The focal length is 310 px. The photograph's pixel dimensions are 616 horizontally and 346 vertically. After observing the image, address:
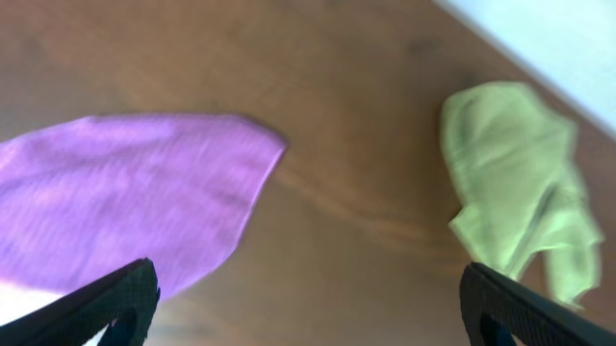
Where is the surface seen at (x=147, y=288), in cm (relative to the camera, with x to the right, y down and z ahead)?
(-4.5, 3.3, 8.8)

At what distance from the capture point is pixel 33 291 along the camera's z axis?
0.309 metres

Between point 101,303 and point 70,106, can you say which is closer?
point 101,303

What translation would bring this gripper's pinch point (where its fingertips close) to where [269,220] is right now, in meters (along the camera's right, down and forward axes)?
(-0.043, 0.023, 0.276)

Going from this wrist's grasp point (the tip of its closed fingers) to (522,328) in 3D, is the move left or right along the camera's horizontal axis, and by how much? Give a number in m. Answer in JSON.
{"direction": "right", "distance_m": 0.048}

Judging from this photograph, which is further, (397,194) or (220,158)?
(397,194)

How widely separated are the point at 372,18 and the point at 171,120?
29.2cm

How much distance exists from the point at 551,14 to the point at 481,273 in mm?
498

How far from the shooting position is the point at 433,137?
1.420ft

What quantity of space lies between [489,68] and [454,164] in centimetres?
16.3

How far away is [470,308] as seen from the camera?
0.089 metres

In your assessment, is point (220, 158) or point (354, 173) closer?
point (220, 158)

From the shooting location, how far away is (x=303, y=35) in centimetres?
39.4

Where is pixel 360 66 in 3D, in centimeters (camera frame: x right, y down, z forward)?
(7.3, -13.8, 41.1)

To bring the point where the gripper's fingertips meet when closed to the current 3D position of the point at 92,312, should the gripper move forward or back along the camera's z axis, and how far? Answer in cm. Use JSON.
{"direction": "back", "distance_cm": 2.8}

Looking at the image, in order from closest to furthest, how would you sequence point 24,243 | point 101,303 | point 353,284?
point 101,303
point 24,243
point 353,284

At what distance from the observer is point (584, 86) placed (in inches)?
19.19

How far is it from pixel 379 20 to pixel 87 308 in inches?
17.77

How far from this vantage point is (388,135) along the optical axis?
41.5cm

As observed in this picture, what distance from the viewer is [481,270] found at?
0.276ft

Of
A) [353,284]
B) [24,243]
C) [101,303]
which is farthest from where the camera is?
[353,284]

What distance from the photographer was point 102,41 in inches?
13.25

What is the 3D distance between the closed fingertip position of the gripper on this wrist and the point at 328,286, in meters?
0.310

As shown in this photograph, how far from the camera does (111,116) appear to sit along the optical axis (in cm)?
33.3

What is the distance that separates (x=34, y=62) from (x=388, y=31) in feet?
1.361

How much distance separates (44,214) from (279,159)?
0.810 ft

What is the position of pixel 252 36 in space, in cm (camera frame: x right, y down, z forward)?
(-6.4, -16.5, 37.7)
